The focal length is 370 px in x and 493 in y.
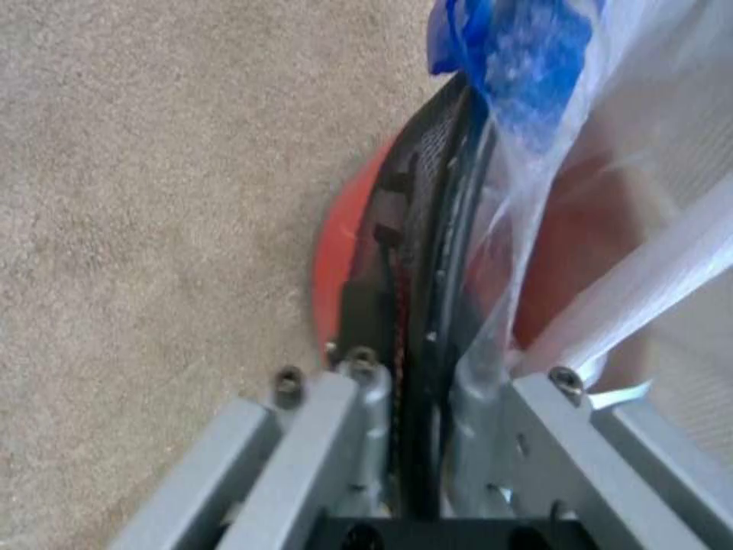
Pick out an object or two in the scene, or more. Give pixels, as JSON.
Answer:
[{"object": "red wall", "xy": [336, 259]}]

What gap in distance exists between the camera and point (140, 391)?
28.6cm

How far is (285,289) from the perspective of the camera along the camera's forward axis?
0.325 m

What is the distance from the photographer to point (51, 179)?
259 millimetres

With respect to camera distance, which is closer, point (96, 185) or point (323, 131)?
point (96, 185)

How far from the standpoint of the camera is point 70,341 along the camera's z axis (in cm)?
26.6

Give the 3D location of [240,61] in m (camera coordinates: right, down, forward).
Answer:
(-0.102, -0.131, 0.303)

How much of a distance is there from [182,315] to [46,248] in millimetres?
95

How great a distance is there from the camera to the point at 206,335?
0.302m

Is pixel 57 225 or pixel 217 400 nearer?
pixel 57 225

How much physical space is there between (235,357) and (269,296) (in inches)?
1.85

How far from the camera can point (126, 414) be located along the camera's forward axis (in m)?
0.283

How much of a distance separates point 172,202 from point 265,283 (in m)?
0.086

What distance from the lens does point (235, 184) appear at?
0.998ft

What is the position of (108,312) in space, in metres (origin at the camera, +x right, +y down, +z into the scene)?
(-0.191, 0.021, 0.274)

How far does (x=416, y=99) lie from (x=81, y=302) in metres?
0.309

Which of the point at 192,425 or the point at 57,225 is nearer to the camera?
the point at 57,225

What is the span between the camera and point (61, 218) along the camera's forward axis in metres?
0.262
